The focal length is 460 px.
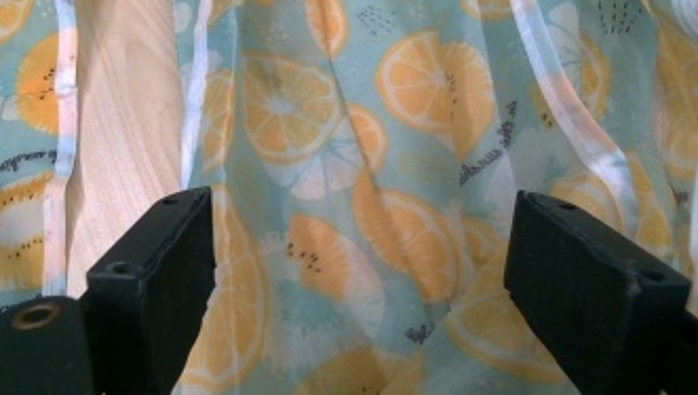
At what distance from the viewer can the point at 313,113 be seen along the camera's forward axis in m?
0.171

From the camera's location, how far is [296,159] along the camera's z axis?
0.529 feet

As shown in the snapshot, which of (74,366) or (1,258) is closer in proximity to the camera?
(74,366)

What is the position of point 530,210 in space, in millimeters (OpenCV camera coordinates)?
(35, 2, 92)

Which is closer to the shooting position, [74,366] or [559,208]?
[74,366]

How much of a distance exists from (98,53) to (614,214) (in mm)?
197

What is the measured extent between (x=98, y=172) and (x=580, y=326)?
0.161 metres

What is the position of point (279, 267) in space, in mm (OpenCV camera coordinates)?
(-23, 23, 150)

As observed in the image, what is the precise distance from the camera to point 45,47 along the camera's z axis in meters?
0.175

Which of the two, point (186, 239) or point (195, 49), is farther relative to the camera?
point (195, 49)

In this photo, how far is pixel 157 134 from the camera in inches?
6.75

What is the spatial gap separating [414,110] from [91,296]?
142 millimetres

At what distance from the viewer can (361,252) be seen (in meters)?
0.156

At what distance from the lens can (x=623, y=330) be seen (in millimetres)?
69

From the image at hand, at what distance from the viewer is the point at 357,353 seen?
0.486ft

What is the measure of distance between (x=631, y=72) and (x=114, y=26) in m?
0.204

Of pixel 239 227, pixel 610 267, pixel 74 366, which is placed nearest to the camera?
pixel 74 366

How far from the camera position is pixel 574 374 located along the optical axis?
3.12 inches

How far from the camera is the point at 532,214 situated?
9.1cm

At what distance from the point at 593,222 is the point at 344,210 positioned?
86 mm

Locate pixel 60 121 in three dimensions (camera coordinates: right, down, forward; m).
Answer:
(-0.113, -0.030, 0.170)

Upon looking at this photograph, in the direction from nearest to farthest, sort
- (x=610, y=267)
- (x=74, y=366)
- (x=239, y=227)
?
(x=74, y=366) → (x=610, y=267) → (x=239, y=227)
